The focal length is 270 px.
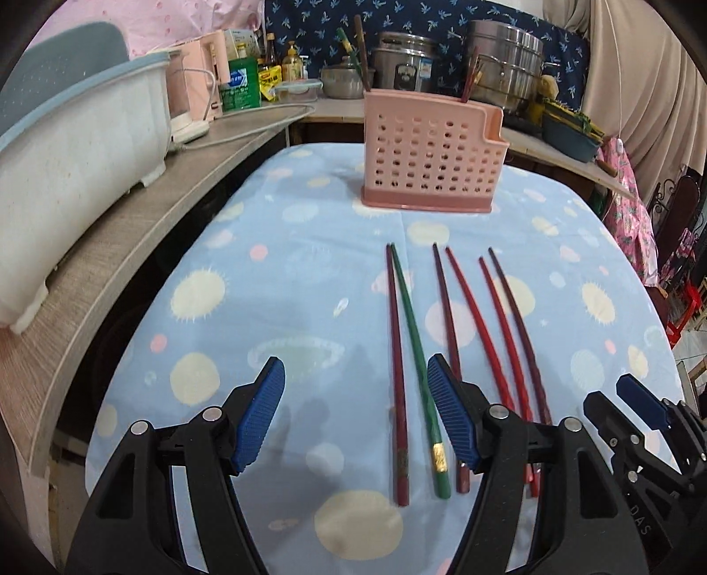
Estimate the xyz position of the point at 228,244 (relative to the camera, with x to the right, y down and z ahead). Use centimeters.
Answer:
(-14.6, -4.9, 28.8)

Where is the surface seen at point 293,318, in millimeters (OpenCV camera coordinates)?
(-51, 26, 224)

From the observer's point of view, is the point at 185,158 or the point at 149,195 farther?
the point at 185,158

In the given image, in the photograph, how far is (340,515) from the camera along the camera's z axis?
124mm

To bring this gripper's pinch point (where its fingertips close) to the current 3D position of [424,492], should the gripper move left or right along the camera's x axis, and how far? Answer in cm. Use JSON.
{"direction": "right", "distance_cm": 4.5}

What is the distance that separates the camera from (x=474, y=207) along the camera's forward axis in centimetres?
33.7

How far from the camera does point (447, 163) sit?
0.288 meters

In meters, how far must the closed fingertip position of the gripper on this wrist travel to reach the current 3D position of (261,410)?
0.055

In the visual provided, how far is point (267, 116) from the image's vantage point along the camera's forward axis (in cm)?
48.7

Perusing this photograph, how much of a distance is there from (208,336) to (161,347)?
51 mm

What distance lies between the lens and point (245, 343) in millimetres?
206

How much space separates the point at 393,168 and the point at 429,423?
10.63 inches

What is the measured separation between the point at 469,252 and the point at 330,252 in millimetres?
151

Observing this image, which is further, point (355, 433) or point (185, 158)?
point (185, 158)

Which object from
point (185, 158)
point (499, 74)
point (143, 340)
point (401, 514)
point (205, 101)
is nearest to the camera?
point (401, 514)

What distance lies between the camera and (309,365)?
0.643 ft

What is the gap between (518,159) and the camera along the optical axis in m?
0.629

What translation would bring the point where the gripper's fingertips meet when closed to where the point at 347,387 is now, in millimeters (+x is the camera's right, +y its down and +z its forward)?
(-5, 37, 54)

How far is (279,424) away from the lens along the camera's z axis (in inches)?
6.48

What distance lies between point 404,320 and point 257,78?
76.3 centimetres

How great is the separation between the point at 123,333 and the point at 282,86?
0.785 metres

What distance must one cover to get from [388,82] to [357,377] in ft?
3.021

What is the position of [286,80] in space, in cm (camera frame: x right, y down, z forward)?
(-26.0, -79.1, 80.0)

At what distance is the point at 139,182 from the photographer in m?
0.277

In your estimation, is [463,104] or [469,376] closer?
[469,376]

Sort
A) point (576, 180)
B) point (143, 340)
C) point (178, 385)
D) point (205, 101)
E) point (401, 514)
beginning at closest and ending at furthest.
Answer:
point (401, 514)
point (178, 385)
point (143, 340)
point (205, 101)
point (576, 180)

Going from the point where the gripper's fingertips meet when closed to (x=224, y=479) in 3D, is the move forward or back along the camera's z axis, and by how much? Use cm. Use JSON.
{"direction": "back", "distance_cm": 8.2}
